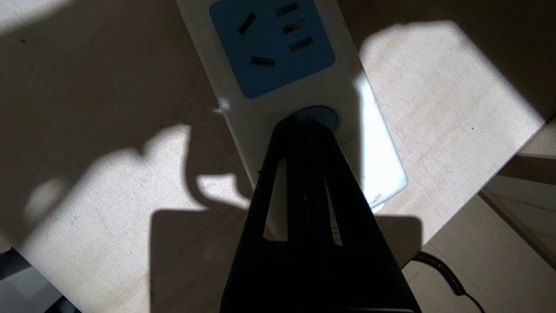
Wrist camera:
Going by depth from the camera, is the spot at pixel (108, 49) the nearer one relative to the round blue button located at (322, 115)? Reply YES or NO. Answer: NO
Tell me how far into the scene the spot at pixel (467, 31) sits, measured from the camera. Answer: 7.6 inches
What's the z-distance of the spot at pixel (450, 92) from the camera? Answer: 7.7 inches
